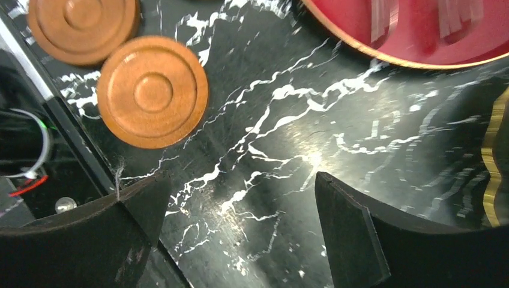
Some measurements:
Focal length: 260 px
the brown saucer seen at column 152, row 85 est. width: 10.8 cm.
